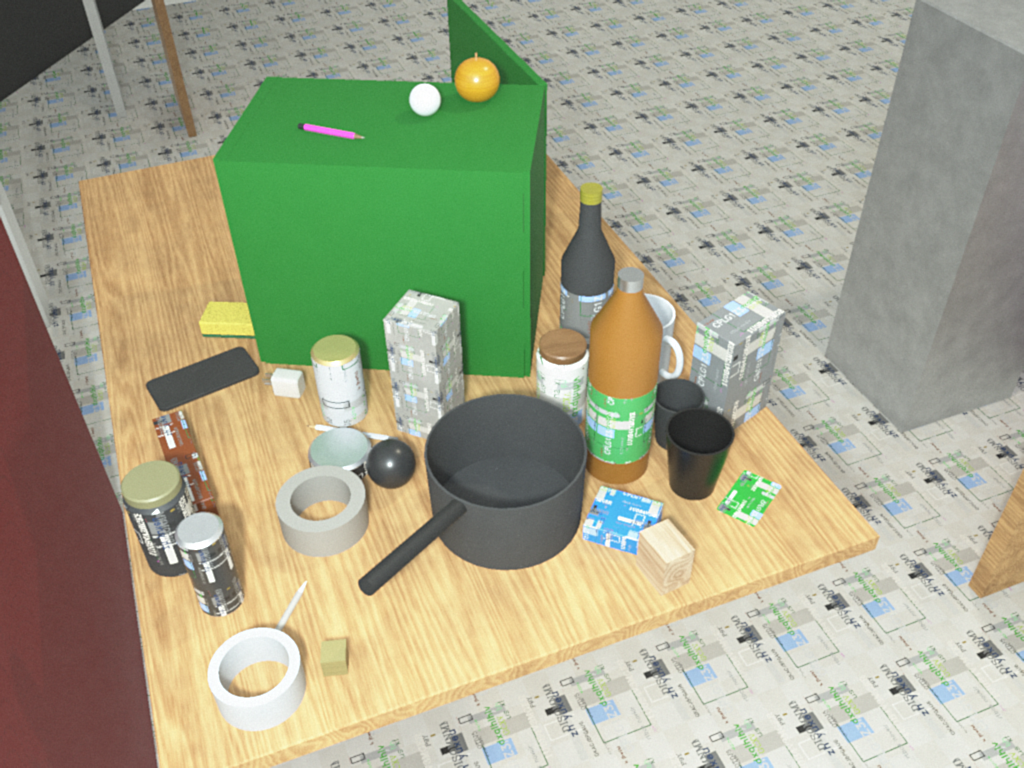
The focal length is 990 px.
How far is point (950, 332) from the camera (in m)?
2.485
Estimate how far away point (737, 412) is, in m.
1.379
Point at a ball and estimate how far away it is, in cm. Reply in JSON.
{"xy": [425, 99], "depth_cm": 134.9}
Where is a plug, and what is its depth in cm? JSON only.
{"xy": [286, 382], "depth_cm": 144.2}
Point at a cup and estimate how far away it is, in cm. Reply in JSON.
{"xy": [699, 438], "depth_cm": 131.7}
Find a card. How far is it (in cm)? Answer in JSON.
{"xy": [749, 498], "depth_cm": 130.5}
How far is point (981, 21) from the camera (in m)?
2.126
